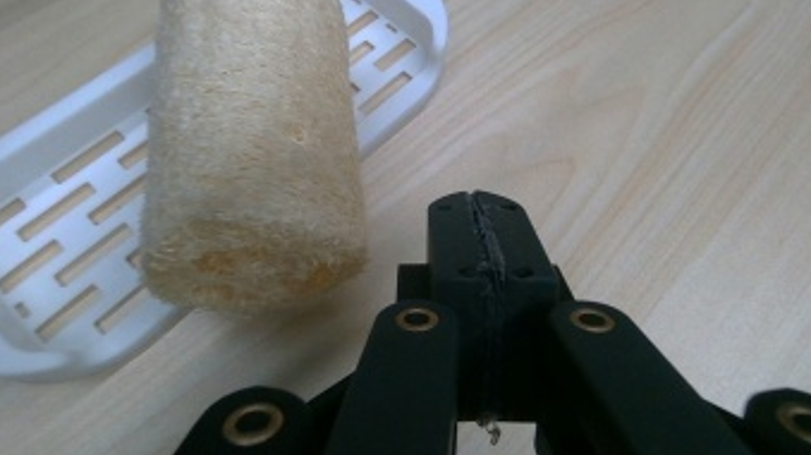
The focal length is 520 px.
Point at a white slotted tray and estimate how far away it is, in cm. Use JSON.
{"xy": [39, 310], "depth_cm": 13.5}
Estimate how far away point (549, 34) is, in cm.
19.0
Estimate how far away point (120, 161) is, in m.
0.153
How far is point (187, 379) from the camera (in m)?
0.133
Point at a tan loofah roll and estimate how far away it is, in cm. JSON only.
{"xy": [254, 223], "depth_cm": 10.5}
